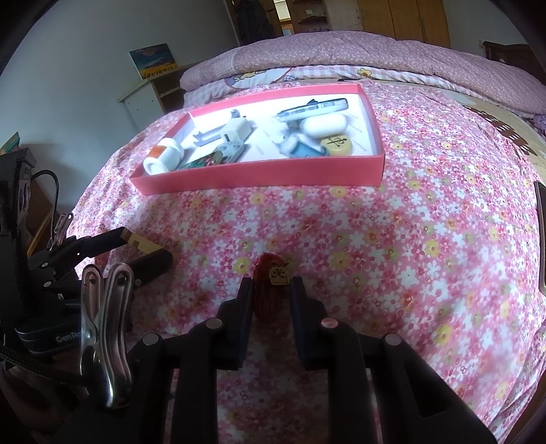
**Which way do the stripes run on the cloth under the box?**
The cloth under the box isn't striped; it has a pattern of small flowers.

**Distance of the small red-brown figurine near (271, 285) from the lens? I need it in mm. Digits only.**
117

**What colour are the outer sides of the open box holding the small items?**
Pink

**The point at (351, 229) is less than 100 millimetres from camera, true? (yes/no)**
no

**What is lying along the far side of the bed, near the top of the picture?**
It is a thick, folded quilt.

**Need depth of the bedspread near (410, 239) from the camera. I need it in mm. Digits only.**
122

